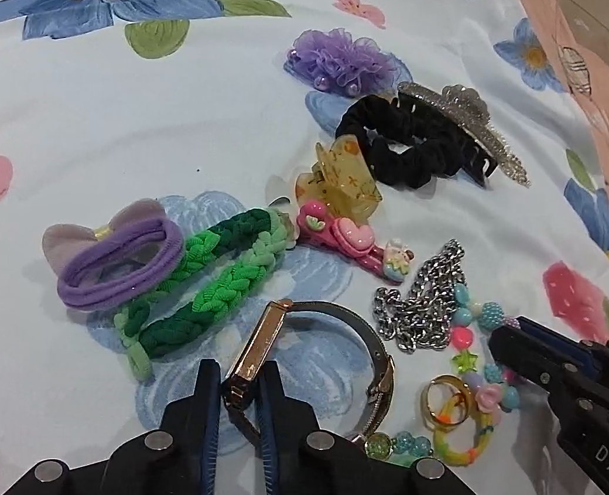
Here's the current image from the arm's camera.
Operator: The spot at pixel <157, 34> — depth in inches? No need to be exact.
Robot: The distance from the camera to the spot at pixel <157, 34> is 9 inches.
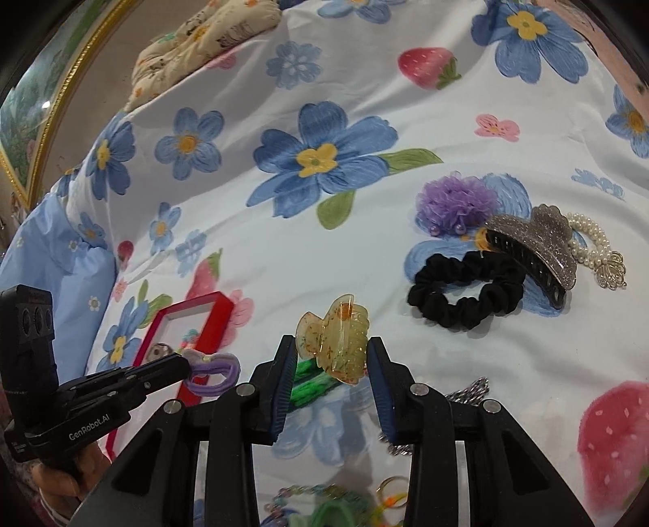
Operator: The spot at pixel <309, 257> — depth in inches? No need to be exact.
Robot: The distance from the camera to the spot at pixel <309, 257> is 11 inches.
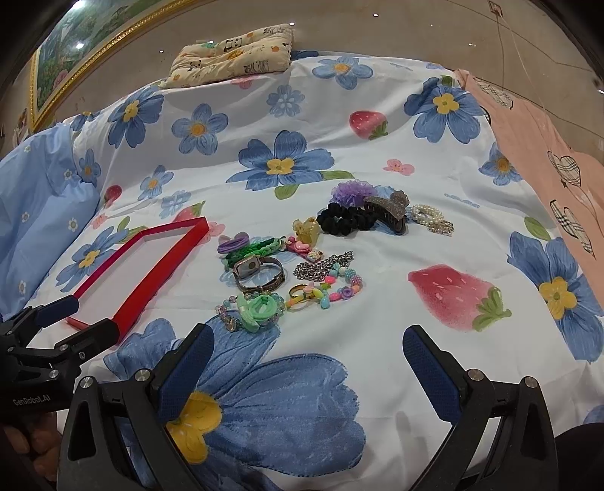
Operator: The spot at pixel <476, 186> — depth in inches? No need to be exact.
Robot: The distance from the camera to the spot at pixel <476, 186> is 16 inches.
